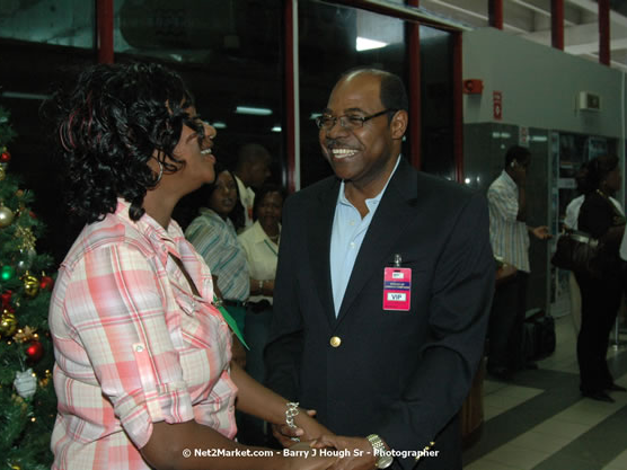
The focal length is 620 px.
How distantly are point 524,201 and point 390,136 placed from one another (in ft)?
13.8

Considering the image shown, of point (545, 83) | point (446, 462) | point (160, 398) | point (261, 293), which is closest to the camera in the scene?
point (160, 398)

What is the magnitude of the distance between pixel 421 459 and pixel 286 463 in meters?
0.46

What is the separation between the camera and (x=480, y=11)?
7511 mm

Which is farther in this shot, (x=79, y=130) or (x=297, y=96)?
(x=297, y=96)

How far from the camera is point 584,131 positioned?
842cm

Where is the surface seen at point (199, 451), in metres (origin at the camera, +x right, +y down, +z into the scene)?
(-0.22, 0.42, 1.19)

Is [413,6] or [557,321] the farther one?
[557,321]

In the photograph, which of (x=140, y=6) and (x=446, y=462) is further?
(x=140, y=6)

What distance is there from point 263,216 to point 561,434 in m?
2.45

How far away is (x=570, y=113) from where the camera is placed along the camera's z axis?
8.08 meters

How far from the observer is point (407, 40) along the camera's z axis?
248 inches

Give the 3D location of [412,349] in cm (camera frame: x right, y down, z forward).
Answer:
(25, 30, 159)

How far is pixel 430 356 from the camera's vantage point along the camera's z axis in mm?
1547

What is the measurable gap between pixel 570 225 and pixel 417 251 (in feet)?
15.0

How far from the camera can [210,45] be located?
4.63 m

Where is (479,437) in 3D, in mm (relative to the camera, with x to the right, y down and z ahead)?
(967, 1180, 3584)

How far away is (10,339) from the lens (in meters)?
2.41

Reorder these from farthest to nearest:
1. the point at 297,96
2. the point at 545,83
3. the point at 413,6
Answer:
the point at 545,83
the point at 413,6
the point at 297,96

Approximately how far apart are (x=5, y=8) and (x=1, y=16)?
2.2 inches

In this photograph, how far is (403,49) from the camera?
6.32m

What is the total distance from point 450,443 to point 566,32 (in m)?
9.25

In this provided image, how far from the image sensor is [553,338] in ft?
19.9
